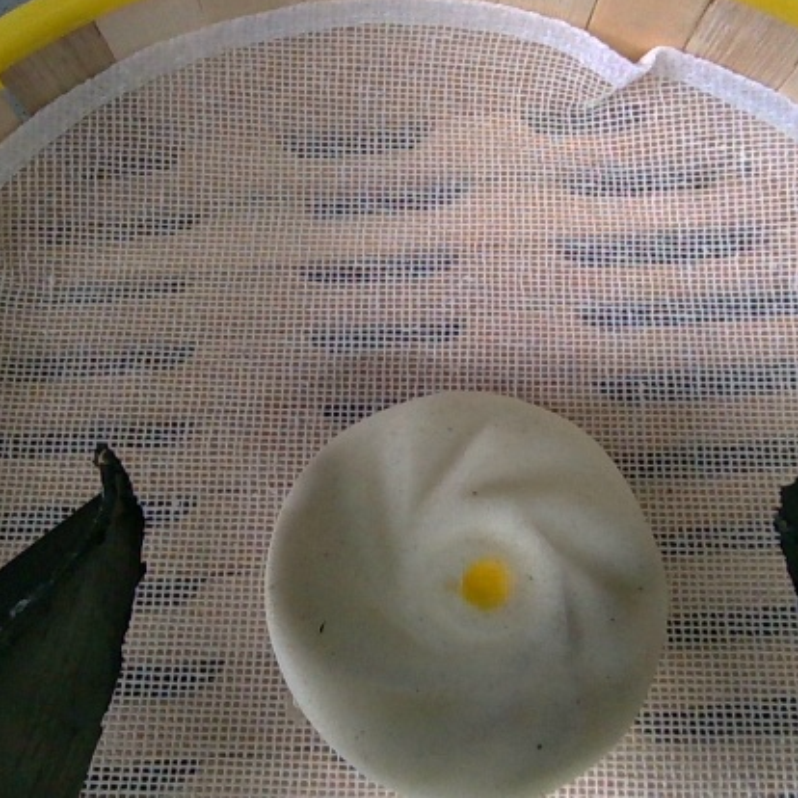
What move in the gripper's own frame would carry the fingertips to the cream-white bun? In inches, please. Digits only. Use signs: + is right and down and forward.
0.0, 0.0, -0.5
